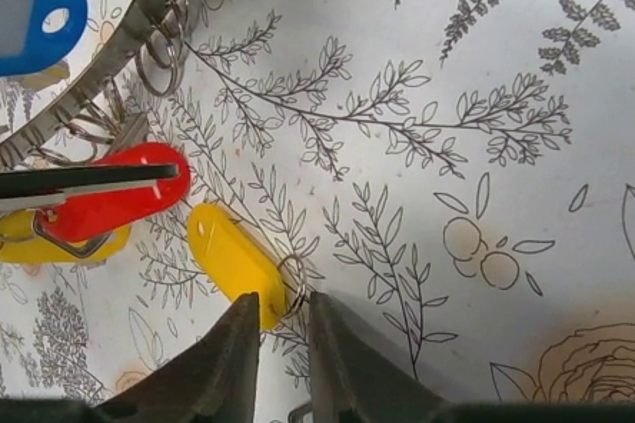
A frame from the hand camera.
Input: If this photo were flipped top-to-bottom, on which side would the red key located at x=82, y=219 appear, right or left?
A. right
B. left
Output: B
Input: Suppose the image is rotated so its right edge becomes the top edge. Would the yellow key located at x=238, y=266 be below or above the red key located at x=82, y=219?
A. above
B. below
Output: A
